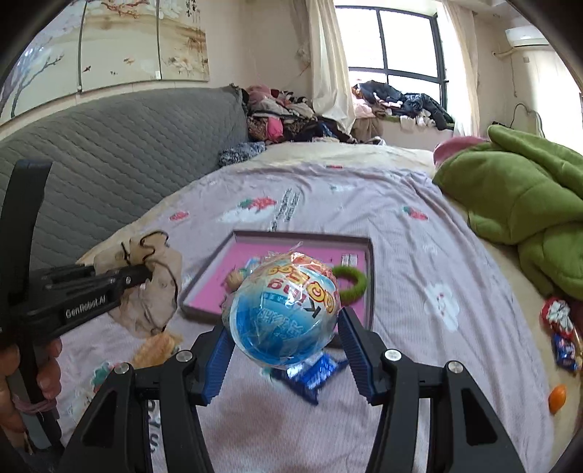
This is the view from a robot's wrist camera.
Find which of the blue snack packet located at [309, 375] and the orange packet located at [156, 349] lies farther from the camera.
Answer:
Probably the orange packet.
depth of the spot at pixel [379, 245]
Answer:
Around 43.7 centimeters.
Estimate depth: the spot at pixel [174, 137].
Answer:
I'd say 92.2 centimeters.
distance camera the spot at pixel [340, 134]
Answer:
Its depth is about 195.7 centimeters.
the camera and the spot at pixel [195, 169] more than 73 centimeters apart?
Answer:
Yes
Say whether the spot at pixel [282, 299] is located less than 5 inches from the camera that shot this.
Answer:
Yes
